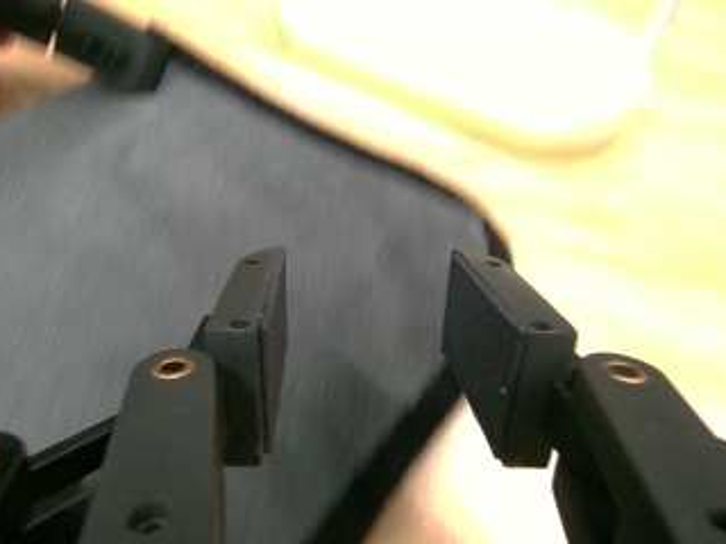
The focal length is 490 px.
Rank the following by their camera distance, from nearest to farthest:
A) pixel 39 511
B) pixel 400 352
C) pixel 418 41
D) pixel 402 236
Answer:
pixel 39 511, pixel 400 352, pixel 402 236, pixel 418 41

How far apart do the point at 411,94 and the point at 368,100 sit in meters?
0.019

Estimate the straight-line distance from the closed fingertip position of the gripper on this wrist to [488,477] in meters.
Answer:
0.058

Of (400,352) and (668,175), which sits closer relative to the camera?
(400,352)

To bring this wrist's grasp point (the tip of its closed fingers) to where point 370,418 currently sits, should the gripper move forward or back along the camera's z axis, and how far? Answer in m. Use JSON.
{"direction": "forward", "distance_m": 0.021}

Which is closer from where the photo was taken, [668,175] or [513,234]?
[513,234]

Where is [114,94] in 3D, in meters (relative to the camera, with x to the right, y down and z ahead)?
(-0.101, -0.073, 0.193)

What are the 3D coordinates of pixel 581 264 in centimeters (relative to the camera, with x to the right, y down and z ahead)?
(7.4, -0.3, 17.4)

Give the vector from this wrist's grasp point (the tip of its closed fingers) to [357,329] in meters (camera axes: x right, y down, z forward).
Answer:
(-0.002, 0.009, 0.033)

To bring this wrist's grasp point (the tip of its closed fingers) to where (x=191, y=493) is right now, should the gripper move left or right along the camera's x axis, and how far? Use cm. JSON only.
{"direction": "left", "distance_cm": 1.7}

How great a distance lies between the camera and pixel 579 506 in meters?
0.068

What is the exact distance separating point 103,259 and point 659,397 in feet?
0.489

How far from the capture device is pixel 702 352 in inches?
6.18

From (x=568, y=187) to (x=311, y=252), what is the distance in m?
0.105

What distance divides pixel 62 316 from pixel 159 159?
67mm

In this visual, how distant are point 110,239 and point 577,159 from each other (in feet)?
0.588

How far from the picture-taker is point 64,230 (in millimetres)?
156

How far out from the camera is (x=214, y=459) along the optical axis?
53 mm

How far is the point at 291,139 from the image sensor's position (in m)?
0.188

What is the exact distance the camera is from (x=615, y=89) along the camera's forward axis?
0.631 ft

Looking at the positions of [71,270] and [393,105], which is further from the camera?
[393,105]

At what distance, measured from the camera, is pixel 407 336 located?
14.4cm

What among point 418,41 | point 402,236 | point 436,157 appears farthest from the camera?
point 418,41

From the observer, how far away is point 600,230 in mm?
184

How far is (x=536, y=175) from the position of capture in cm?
19.8

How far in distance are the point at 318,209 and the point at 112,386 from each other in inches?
3.37

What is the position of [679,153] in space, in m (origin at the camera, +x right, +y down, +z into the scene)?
(0.130, -0.049, 0.212)
